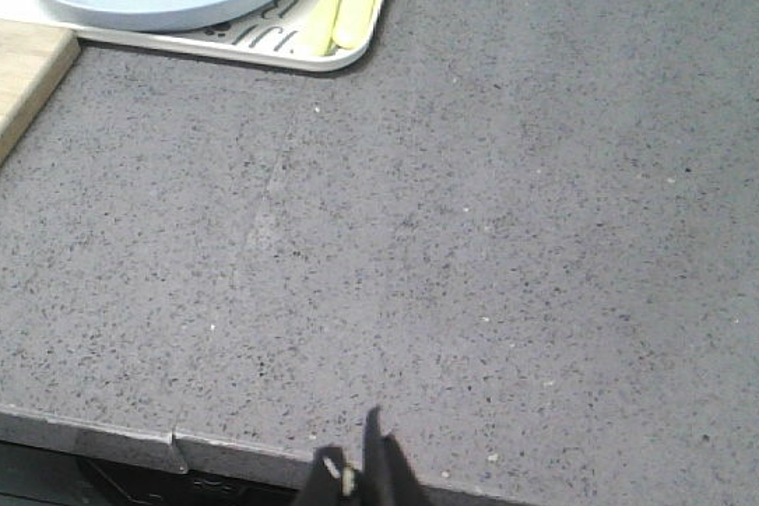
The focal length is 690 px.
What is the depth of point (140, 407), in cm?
31.2
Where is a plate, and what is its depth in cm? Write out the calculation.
Position in the image: (153, 10)
Edge pixels: (51, 10), (252, 10)
Apparent span = 252 − 51 = 201 px
Real span ≈ 13.2 cm
Depth = focal length × real span ÷ apparent span = 690 × 13.2 ÷ 201 = 45.3 cm
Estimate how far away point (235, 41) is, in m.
0.46
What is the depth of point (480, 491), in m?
0.29
